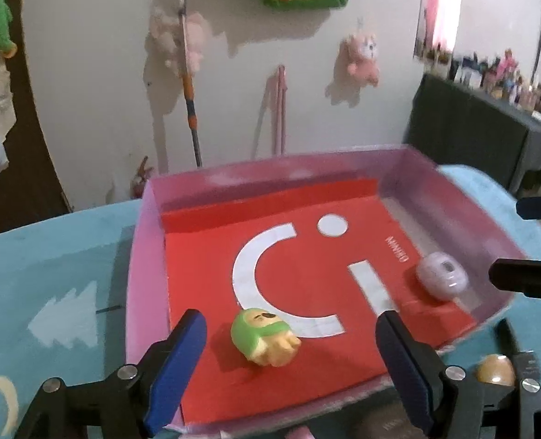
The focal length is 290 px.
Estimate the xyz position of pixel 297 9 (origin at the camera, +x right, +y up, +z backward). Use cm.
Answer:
(9.0, 85.0, -92.3)

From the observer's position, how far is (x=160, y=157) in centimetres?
119.0

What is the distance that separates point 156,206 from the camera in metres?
0.281

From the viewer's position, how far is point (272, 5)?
816mm

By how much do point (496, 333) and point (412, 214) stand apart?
18.2 centimetres

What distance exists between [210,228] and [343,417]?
224mm

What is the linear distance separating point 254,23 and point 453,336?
45.81 inches

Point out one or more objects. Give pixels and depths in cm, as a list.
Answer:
- shallow pink-walled cardboard tray [144,269]: 19.9 cm
- teal patterned desk cover [51,278]: 25.0 cm

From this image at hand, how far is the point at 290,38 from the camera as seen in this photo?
1002 mm

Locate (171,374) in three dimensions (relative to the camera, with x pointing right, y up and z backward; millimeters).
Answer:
(-32, -47, -76)

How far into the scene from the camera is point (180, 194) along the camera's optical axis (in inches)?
11.23

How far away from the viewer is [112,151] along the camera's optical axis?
3.618ft

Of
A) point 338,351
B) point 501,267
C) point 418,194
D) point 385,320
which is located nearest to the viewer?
point 385,320

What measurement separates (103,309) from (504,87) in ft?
6.295

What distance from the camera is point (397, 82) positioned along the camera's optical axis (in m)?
1.228

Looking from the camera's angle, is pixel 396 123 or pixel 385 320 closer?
pixel 385 320

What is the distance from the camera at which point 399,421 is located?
137mm

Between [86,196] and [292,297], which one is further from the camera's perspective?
[86,196]
